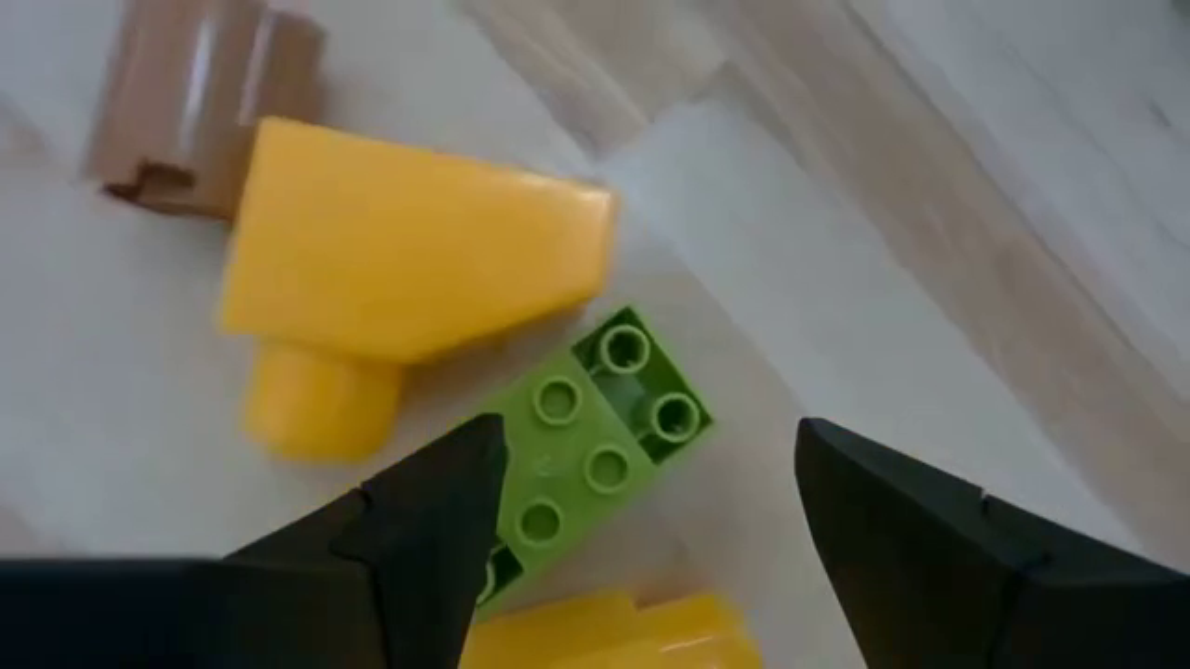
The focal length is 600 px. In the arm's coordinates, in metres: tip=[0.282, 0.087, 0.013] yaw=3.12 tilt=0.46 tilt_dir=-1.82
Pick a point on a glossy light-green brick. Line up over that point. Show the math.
Glossy light-green brick: pixel (586, 446)
Going straight down, the gripper lands at: (647, 436)
Offset right in the picture ≈ -0.012 m
Offset up in the picture ≈ -0.002 m
Picture right, in the arm's axes = (cos(yaw), sin(yaw)) = (cos(3.12), sin(3.12)) = (-1.000, 0.022)
Picture up, in the arm's axes = (-sin(yaw), cos(yaw)) = (-0.022, -1.000)
Move = offset right × picture right + offset up × picture up = -0.012 × (-1.000, 0.022) + (-0.002) × (-0.022, -1.000) = (0.012, 0.002) m
Goal = tip + move = (0.282, 0.087) + (0.012, 0.002) = (0.294, 0.089) m
Length of the move = √(0.012² + 0.002²) = 0.012 m
Lined up before the move (within 0.02 m)? 0.012 < 0.02, so yes
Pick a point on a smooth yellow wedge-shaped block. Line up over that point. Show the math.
Smooth yellow wedge-shaped block: pixel (400, 251)
Going straight down, the gripper lands at: (647, 436)
Offset right in the picture ≈ -0.045 m
Offset up in the picture ≈ 0.032 m
Picture right, in the arm's axes = (cos(yaw), sin(yaw)) = (cos(3.12), sin(3.12)) = (-1.000, 0.022)
Picture up, in the arm's axes = (-sin(yaw), cos(yaw)) = (-0.022, -1.000)
Move = offset right × picture right + offset up × picture up = -0.045 × (-1.000, 0.022) + 0.032 × (-0.022, -1.000) = (0.044, -0.033) m
Goal = tip + move = (0.282, 0.087) + (0.044, -0.033) = (0.326, 0.054) m
Length of the move = √(0.044² + (-0.033)²) = 0.055 m
Lined up before the move (within 0.02 m)? 0.055 ≥ 0.02, so no
